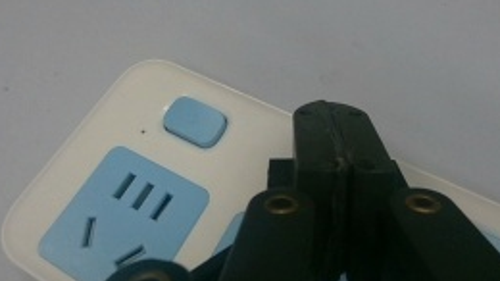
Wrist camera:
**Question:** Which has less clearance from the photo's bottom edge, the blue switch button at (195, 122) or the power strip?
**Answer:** The power strip.

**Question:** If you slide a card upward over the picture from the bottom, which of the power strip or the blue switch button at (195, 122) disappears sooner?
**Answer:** The power strip.

